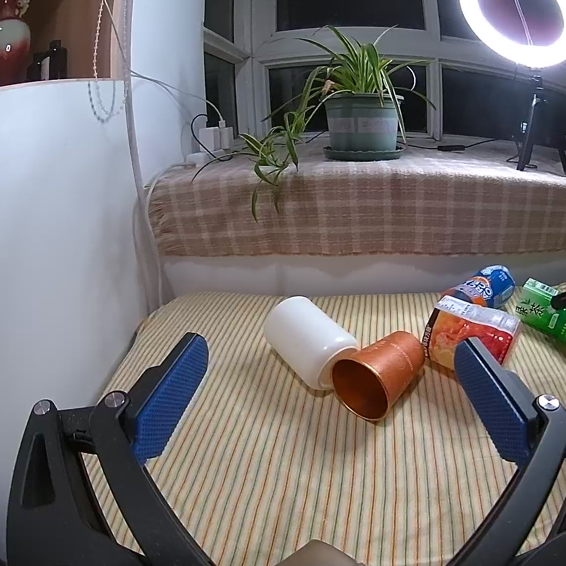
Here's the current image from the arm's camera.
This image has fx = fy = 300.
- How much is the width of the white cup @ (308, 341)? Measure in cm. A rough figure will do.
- 7 cm
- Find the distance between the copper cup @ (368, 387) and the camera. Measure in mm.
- 289 mm
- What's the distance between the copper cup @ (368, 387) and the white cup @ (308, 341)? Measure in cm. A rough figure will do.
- 8 cm
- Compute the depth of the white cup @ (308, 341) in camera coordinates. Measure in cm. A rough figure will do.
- 29 cm
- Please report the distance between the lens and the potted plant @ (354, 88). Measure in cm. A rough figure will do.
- 44 cm
